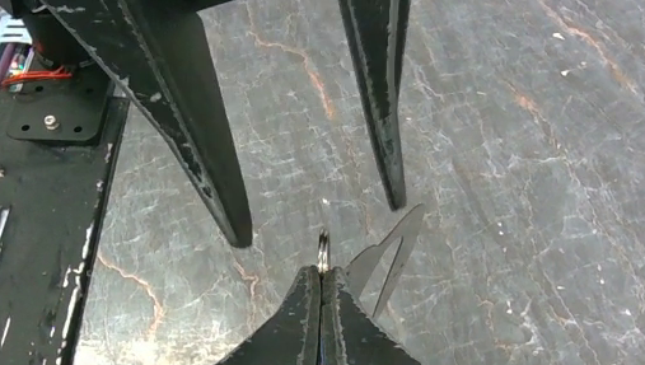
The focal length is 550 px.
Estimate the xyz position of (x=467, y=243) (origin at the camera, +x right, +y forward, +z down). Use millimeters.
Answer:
(105, 396, 45)

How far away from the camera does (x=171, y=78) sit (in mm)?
132

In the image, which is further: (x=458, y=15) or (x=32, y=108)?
(x=458, y=15)

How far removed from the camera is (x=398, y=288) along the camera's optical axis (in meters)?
0.375

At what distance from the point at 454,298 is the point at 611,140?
0.670 feet

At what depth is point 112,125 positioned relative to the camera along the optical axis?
1.448 feet

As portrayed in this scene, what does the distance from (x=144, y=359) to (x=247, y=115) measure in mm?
206

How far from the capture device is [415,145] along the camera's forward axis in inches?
17.42

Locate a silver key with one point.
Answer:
(323, 252)

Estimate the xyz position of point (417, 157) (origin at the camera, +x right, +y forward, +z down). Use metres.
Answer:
(0.076, 0.437, -0.020)

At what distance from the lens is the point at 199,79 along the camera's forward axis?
6.12 inches

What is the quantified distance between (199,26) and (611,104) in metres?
0.416

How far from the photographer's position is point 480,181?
0.427 m

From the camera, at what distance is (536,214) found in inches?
16.22

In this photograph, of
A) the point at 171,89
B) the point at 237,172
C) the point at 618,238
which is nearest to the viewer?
the point at 171,89

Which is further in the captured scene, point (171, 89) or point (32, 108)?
point (32, 108)

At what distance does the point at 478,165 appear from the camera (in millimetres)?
435

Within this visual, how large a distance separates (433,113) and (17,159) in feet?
1.075
